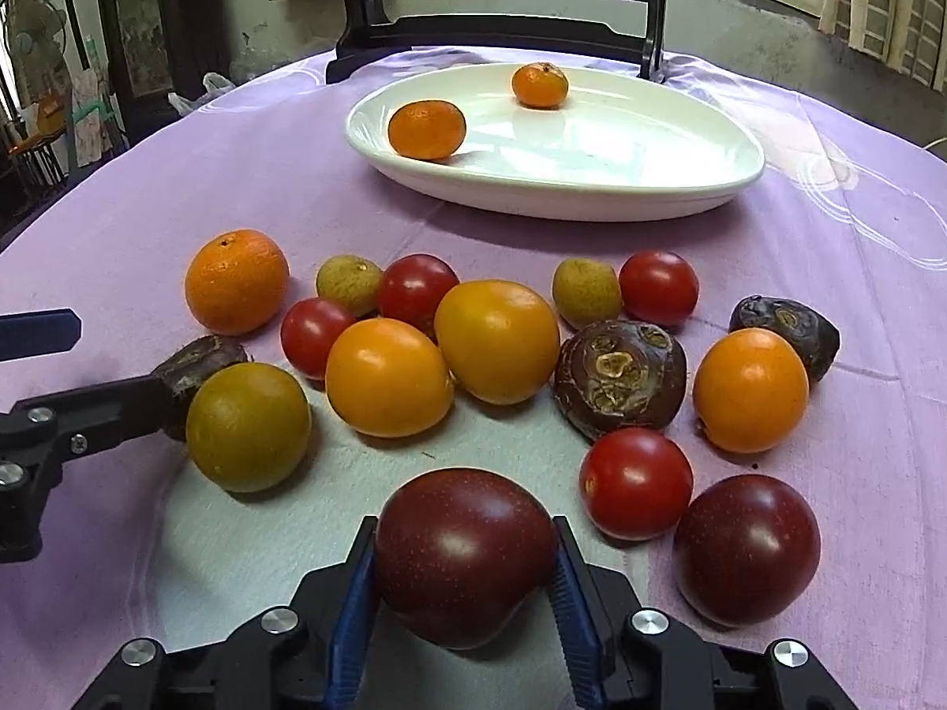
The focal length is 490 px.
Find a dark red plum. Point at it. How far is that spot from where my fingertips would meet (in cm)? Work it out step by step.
Where the fingertips would meet: at (470, 541), depth ≈ 12.9 cm
Dark red plum: at (464, 563), depth ≈ 9.1 cm
Forward = object depth - fingertip depth = 9.1 - 12.9 = -3.8 cm
Right of the fingertips ≈ -0.2 cm
Down from the fingertips ≈ -0.6 cm
Straight-line distance = sqrt(forward^2 + right^2 + down^2) = sqrt((-3.8)^2 + (-0.2)^2 + (-0.6)^2) = 3.9 cm
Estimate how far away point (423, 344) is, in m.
0.140
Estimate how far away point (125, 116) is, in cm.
126.5
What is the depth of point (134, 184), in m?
0.307
